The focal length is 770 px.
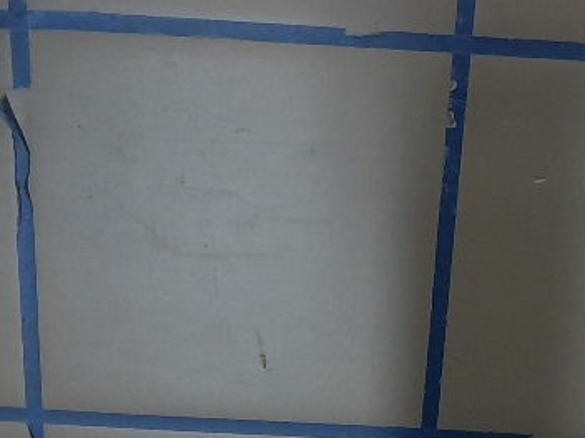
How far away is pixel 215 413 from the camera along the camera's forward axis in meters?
0.488

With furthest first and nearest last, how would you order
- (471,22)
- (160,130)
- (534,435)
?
(534,435) > (160,130) > (471,22)

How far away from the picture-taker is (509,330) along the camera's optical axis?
45.3 cm

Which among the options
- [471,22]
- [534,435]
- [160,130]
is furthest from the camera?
[534,435]

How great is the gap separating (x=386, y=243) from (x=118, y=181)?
0.157 metres

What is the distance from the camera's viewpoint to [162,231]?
0.458 m

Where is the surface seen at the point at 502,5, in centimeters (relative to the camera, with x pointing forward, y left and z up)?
(40.1, -11.3, 11.5)

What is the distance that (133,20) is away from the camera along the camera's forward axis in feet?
1.395

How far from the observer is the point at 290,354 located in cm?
47.2

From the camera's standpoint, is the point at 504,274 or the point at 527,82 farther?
the point at 504,274

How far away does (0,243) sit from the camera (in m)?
0.471

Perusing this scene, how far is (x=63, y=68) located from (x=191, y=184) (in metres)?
0.094

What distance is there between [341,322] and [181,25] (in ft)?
0.636

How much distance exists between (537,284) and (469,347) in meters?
0.056

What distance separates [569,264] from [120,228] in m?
0.262

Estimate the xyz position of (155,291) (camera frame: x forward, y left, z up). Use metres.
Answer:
(0.469, 0.080, -0.042)

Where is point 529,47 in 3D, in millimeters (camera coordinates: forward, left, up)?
(405, -129, 94)

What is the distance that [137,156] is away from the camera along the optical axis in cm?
44.7

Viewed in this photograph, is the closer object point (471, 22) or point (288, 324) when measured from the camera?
point (471, 22)

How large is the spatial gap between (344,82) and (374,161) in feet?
0.158

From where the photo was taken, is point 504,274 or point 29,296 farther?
point 29,296

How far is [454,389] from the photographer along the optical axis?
467 millimetres

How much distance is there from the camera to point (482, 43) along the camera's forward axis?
408 mm
